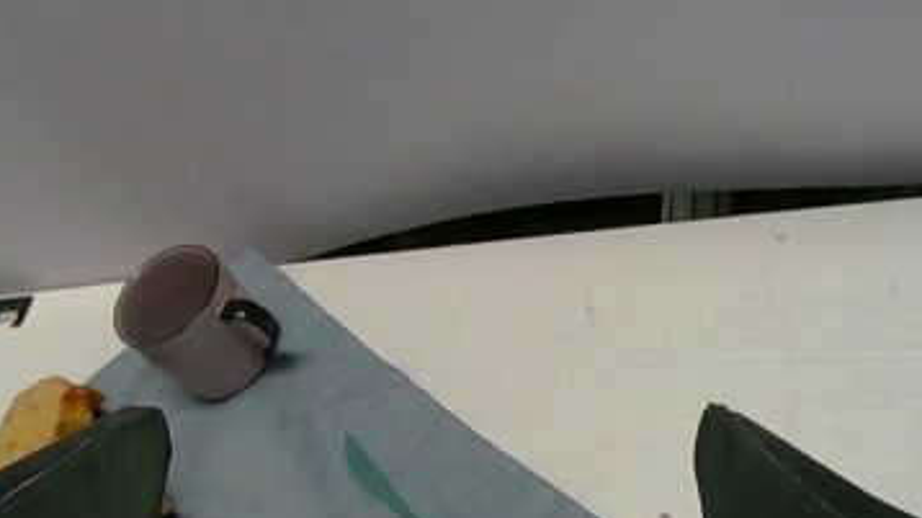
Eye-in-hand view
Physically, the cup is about 11.7 cm in length.
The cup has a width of 7.9 cm.
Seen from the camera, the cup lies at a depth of 75.5 cm.
